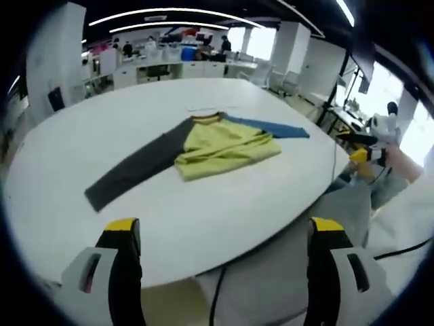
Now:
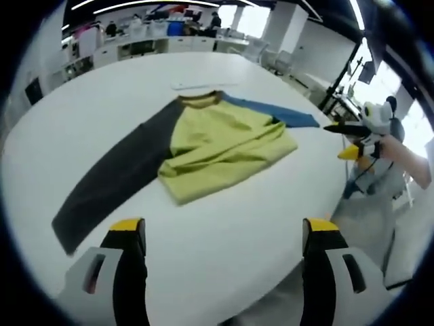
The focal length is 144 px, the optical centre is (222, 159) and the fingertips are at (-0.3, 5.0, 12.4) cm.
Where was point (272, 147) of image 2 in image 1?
[257, 150]
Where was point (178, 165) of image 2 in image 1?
[188, 157]
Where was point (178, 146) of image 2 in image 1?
[189, 146]
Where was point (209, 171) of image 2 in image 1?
[209, 163]
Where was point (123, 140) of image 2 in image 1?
[150, 143]
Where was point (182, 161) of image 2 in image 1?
[190, 155]
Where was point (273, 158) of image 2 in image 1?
[257, 157]
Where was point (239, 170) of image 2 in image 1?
[229, 163]
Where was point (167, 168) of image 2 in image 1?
[181, 159]
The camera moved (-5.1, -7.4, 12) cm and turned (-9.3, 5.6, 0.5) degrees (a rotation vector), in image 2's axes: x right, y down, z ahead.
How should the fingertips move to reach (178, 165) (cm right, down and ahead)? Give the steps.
Same point in image 1: (188, 157)
Lens distortion: small
Without the rotation = (188, 157) rotated by (9.3, -5.6, -0.5) degrees = (172, 133)
Parallax in y = 133 - 165 = -32 px
Pixels from centre = 133 - 159 = -26 px
Depth = (focal length × move down - pixels from centre × move ahead) / parallax = (144 × (-7.4) - (-26) × 12) / (-32) = (-1065.6 - (-312)) / (-32) = -753.6 / (-32) = 23.6 cm
Right of the camera ≈ -7.5 cm
Down from the camera ≈ 1.0 cm
Offset = (right, down, depth) - fingertips = (-7.5, 1.0, 23.6) - (-0.3, 5.0, 12.4) = (-7.2, -4.0, 11.2) cm
Is that point where the fingertips would close? no
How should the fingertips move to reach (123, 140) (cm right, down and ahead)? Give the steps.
Same point in image 1: (150, 143)
Lens distortion: significant, but it mostly cancels in the depth
Without the rotation = (150, 143) rotated by (9.3, -5.6, -0.5) degrees = (128, 118)
Parallax in y = 118 - 140 = -22 px
Pixels from centre = 118 - 159 = -41 px
Depth = (focal length × move down - pixels from centre × move ahead) / parallax = (144 × (-7.4) - (-41) × 12) / (-22) = (-1065.6 - (-492)) / (-22) = -573.6 / (-22) = 26.1 cm
Right of the camera ≈ -21.8 cm
Down from the camera ≈ -4.1 cm
Offset = (right, down, depth) - fingertips = (-21.8, -4.1, 26.1) - (-0.3, 5.0, 12.4) = (-21.5, -9.1, 13.7) cm
Is that point where the fingertips would close? no
